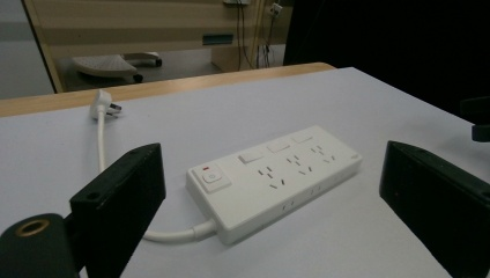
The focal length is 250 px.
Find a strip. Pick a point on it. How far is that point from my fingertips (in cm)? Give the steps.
Where the fingertips would meet: pixel (266, 155), depth ≈ 11.4 cm
Strip: pixel (277, 174), depth ≈ 28.3 cm
Ahead = object depth − fingertip depth = 28.3 − 11.4 = 16.9 cm
Right of the fingertips ≈ 2.7 cm
Down from the fingertips ≈ 3.2 cm
Straight-line distance = √(ahead² + right² + down²) = √(16.9² + 2.7² + 3.2²) = 17.4 cm
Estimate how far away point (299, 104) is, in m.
0.483
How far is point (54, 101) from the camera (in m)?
0.416
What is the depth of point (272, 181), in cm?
27.3
